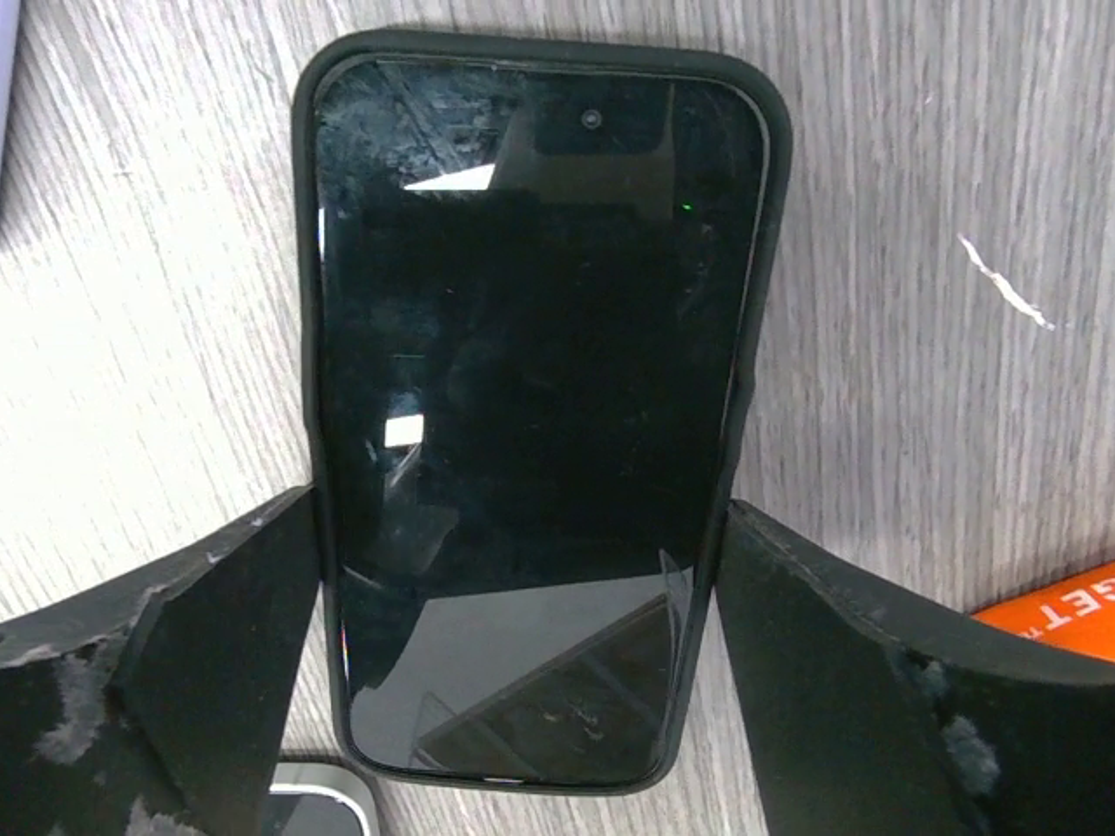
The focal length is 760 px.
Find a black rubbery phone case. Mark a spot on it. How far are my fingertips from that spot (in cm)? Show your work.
Where the fingertips would meet: pixel (514, 506), depth ≈ 14.9 cm
Black rubbery phone case: pixel (385, 42), depth ≈ 11.2 cm
Ahead = object depth − fingertip depth = 11.2 − 14.9 = -3.7 cm
Right of the fingertips ≈ -1.9 cm
Down from the fingertips ≈ -7.4 cm
Distance = √(ahead² + right² + down²) = √((-3.7)² + (-1.9)² + (-7.4)²) = 8.5 cm
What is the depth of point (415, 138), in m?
0.11
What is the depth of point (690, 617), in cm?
14.5
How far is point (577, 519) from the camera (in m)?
0.14
